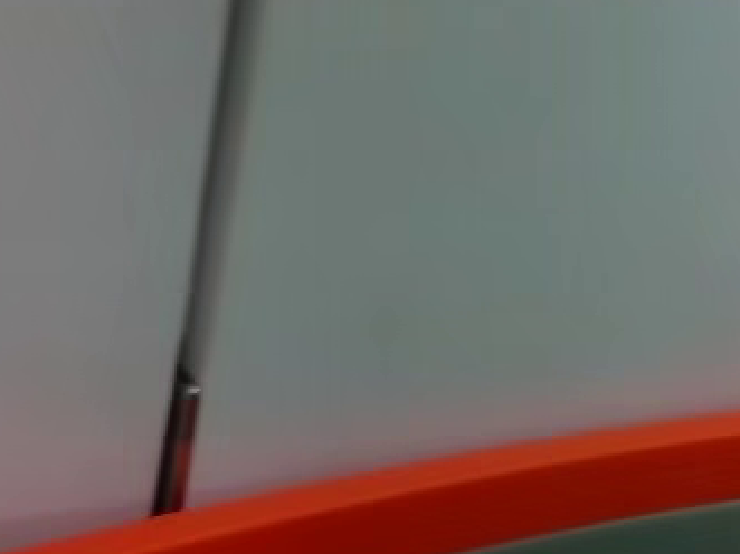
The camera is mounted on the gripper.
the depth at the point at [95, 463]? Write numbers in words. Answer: twenty-six centimetres
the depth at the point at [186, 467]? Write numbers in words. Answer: twenty-seven centimetres
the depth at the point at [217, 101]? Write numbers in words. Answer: twenty-three centimetres
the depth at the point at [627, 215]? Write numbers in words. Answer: thirty centimetres
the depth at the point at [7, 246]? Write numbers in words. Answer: twenty-three centimetres
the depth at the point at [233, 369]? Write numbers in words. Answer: twenty-six centimetres
